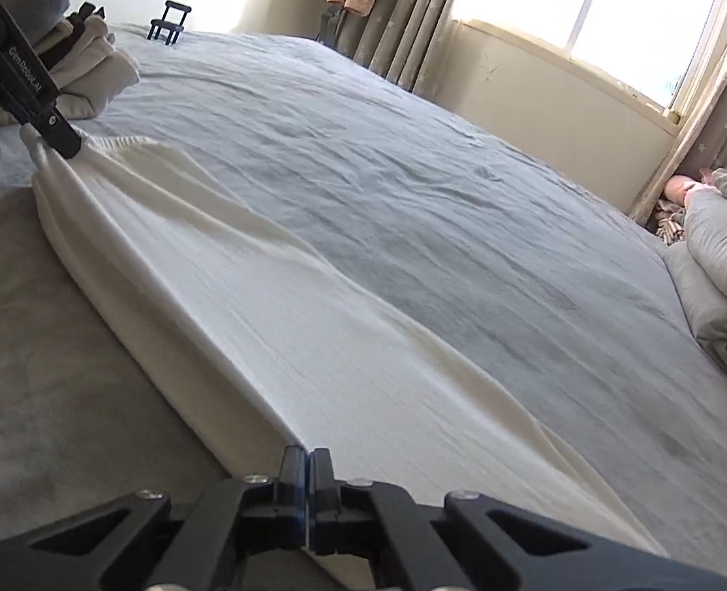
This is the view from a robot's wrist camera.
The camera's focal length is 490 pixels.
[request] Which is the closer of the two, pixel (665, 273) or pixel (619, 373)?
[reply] Pixel (619, 373).
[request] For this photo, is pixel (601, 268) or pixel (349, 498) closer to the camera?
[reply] Pixel (349, 498).
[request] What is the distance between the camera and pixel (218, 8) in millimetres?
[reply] 2002 mm.
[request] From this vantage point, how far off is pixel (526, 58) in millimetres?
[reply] 2266 mm.
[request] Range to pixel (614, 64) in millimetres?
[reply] 2164 mm.
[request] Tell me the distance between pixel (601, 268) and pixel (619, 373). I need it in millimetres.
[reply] 314 mm.
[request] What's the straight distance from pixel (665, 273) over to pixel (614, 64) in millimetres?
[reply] 1852 mm.
